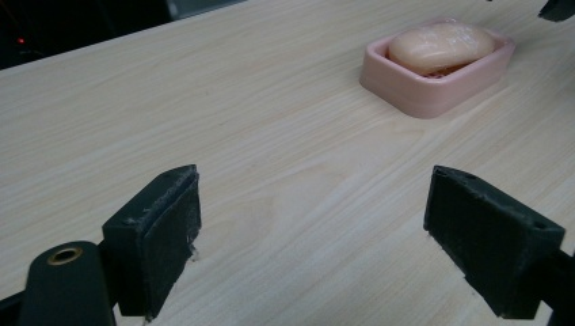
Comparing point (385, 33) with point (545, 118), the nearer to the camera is point (545, 118).
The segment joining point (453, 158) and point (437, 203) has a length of 14.6 cm.
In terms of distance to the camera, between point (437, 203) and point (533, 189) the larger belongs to point (533, 189).
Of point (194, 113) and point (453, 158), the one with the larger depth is point (194, 113).
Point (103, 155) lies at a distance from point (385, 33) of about 32.8 cm.
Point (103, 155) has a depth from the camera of 23.7 cm.
